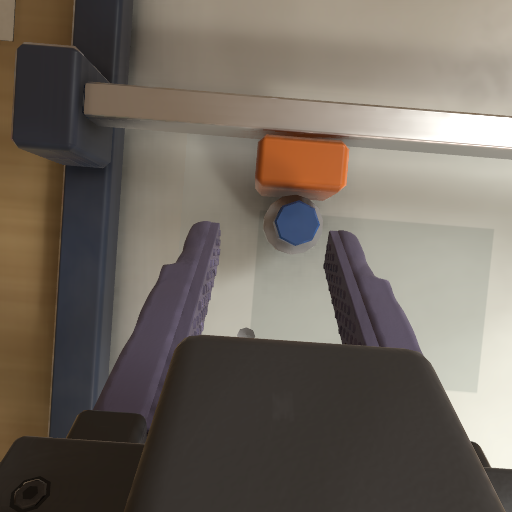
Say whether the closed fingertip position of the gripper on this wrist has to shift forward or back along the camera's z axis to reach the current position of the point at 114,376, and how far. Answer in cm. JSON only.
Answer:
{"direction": "back", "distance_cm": 8.2}

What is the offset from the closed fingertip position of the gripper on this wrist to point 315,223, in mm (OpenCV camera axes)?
(22, -11, 29)

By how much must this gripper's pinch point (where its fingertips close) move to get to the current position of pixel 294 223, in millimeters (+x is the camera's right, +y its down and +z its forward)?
(12, -11, 29)

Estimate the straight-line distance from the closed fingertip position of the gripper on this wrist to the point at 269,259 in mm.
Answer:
108

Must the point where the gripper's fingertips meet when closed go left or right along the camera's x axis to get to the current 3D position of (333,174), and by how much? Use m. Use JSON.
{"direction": "right", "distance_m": 0.030}

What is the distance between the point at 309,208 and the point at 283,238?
0.062 ft

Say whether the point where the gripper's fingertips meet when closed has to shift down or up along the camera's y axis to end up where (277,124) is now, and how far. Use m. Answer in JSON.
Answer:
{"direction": "up", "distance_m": 0.059}

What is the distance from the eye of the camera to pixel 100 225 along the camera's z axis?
250mm

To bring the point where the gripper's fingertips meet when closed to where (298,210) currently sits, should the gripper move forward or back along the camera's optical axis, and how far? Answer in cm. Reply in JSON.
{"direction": "forward", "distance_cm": 2.9}

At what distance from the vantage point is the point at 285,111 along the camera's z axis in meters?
0.198

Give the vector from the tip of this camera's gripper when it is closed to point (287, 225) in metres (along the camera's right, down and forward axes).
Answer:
(0.008, -0.010, 0.029)

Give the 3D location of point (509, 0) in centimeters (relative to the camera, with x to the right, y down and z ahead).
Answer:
(16.5, -16.6, 26.9)

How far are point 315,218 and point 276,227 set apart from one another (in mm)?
19

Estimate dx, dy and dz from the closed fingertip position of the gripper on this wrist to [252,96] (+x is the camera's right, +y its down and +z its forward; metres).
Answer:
(-0.009, -0.072, 0.030)

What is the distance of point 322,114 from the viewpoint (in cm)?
19.8

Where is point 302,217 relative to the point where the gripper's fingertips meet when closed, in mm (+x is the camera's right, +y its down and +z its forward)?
(15, -14, 29)

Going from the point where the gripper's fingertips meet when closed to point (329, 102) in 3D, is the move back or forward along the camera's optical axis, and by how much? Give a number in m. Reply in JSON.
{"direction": "forward", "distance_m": 0.030}

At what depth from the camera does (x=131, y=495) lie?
0.109 ft

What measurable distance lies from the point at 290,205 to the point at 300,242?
18 mm

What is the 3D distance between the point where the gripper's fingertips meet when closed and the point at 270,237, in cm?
5.2
